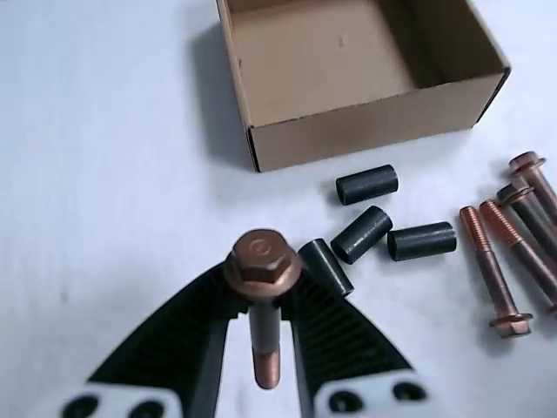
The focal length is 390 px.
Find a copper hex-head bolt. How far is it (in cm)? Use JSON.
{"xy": [263, 259], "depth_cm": 10.5}
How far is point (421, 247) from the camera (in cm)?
22.0
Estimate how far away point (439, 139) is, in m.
0.265
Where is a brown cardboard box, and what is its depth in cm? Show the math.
Pixel: (366, 117)
Edge pixels: (234, 87), (491, 34)
Span in the image = sqrt((491 - 234)^2 + (87 - 34)^2) = 262 px
Physical span: about 15.2 cm
Depth = focal length * physical span / span in the image = 390 * 15.2 / 262 = 22.6 cm
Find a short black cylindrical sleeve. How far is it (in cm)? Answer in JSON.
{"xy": [325, 266], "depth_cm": 21.6}
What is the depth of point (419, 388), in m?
0.077
